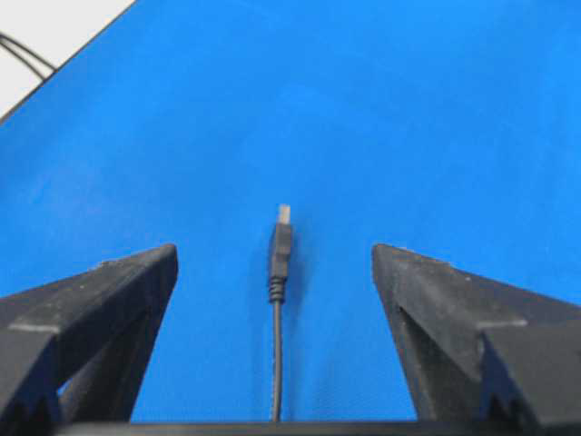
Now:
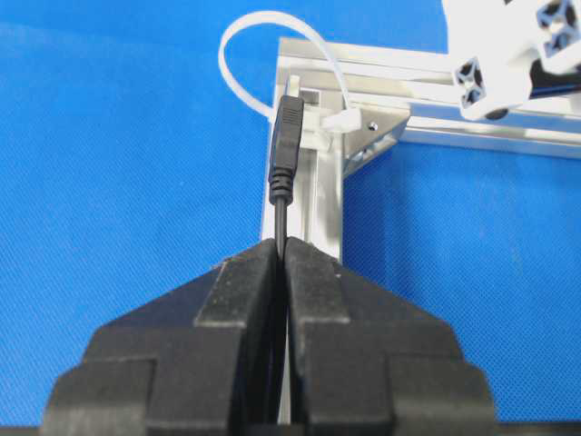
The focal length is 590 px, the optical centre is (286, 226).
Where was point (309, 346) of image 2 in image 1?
on the gripper
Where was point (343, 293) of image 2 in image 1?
on the gripper
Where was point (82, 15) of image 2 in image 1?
[472, 93]
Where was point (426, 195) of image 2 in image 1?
out of view
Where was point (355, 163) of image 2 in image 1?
out of view
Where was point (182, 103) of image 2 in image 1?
[552, 187]
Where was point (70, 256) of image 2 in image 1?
hidden
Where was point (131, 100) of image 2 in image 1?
[510, 171]
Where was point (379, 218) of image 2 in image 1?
out of view
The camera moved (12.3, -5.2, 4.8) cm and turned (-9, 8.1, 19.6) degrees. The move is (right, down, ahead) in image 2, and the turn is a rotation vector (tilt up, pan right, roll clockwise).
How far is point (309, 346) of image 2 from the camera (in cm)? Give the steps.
In image 1: it moves with the camera, so can't triangulate
Depth ~ 8.9 cm
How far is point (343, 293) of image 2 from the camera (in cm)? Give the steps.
In image 1: it moves with the camera, so can't triangulate
Depth ~ 10.6 cm
